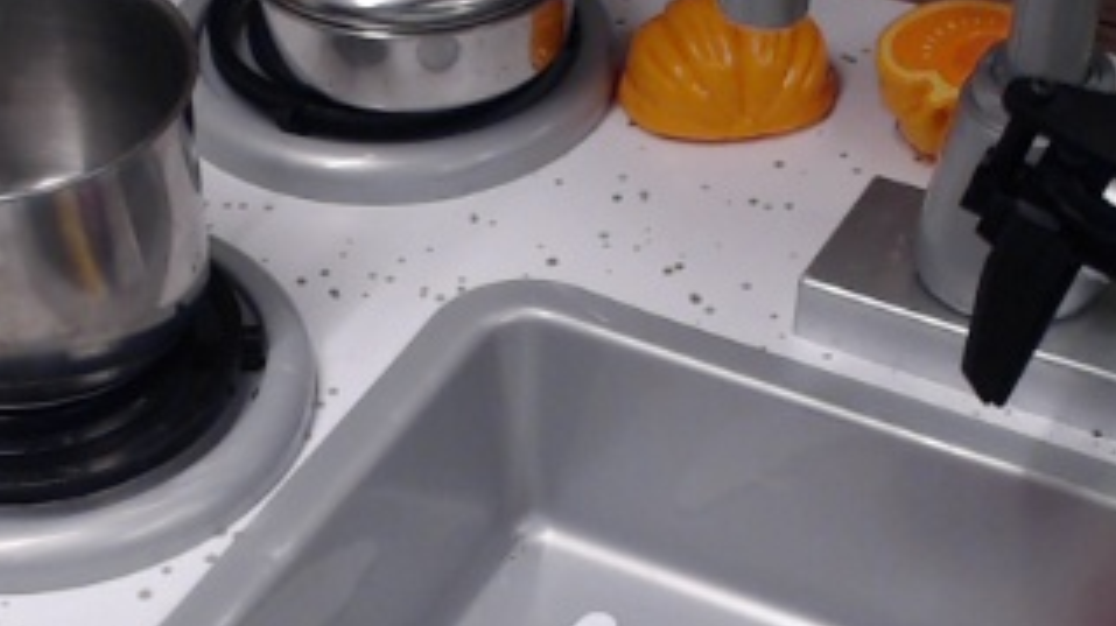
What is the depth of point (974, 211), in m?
0.432
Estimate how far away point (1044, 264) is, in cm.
42.2
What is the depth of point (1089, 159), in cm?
40.8
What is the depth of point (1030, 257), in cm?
42.2
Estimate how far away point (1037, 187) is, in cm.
42.0
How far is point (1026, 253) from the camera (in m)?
0.422
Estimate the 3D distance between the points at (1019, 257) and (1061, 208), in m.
0.012
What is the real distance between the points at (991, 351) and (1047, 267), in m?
0.027
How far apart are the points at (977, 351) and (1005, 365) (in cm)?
0.7
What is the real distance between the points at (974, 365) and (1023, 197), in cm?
4.1
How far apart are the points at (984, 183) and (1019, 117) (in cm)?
1.9
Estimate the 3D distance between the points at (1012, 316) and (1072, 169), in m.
0.032
